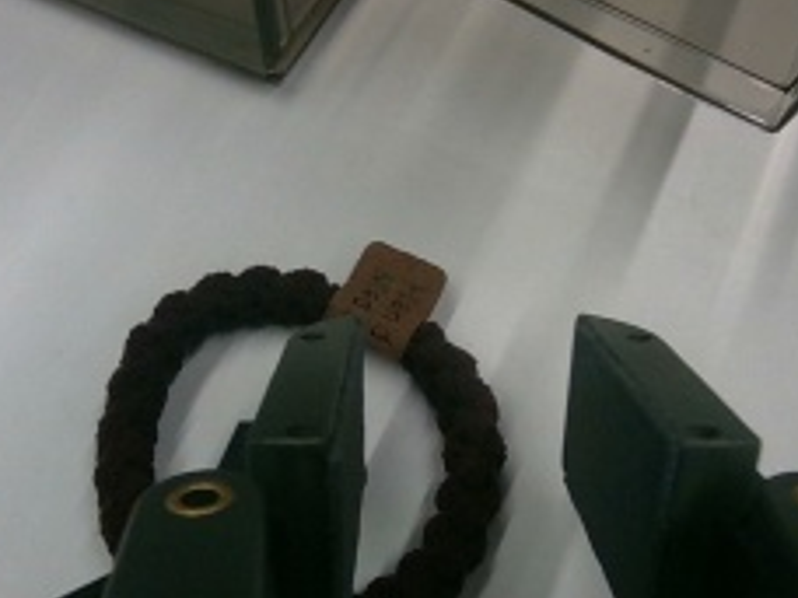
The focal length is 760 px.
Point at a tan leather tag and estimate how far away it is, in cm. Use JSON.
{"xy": [393, 285], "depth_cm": 12.1}
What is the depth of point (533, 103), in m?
0.144
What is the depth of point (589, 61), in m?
0.148
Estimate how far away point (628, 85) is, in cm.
14.6
